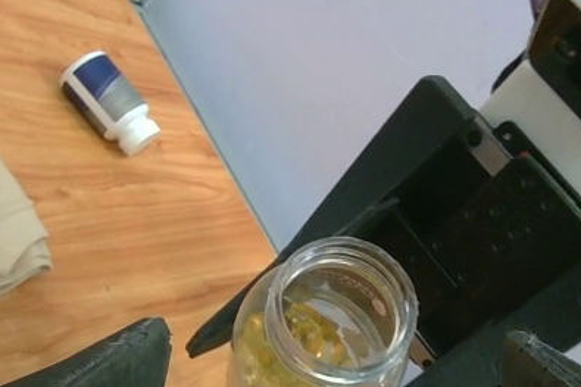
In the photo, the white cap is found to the left of the gripper.
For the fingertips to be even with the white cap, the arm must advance 0.353 meters.
